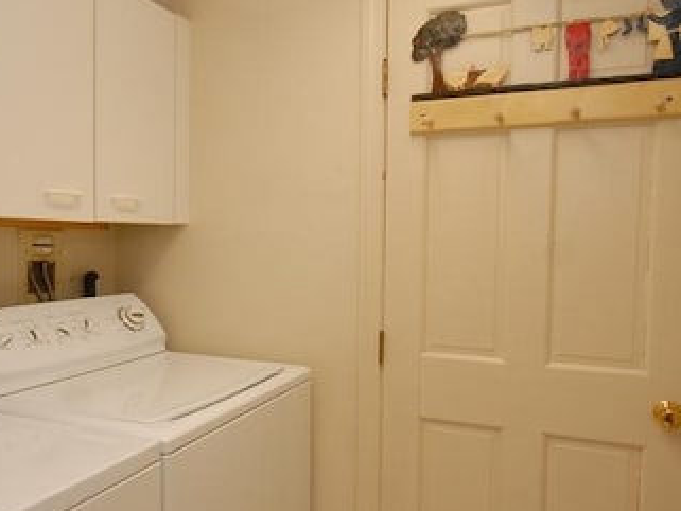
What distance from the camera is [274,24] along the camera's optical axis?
182 centimetres

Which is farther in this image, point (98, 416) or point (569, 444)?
point (569, 444)

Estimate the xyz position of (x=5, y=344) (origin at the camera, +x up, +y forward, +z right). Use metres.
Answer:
(-0.22, 1.34, -0.84)

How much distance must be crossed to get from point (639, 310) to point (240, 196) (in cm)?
121

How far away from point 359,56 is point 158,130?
2.20 ft

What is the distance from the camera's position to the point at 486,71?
1.58 meters

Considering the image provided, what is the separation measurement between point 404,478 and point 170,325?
944 millimetres

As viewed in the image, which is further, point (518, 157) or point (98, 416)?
point (518, 157)

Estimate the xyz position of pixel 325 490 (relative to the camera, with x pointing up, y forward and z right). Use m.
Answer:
(-0.76, 1.76, -0.05)

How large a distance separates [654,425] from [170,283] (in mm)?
1526

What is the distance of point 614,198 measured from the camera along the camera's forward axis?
1.49 m

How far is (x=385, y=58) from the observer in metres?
1.69

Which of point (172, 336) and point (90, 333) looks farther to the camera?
point (172, 336)

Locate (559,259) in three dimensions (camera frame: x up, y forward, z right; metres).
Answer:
(-0.01, 1.54, 0.58)

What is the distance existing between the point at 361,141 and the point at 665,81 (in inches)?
30.6

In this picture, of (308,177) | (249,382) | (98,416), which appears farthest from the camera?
(308,177)

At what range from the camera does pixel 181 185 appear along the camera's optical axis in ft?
6.19

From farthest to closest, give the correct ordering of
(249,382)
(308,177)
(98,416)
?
(308,177), (249,382), (98,416)

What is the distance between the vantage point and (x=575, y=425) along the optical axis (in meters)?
1.52

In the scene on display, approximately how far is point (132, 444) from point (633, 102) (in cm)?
140

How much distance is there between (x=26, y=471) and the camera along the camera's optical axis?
0.87 meters

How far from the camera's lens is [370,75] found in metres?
1.69

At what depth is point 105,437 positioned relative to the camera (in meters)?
1.05
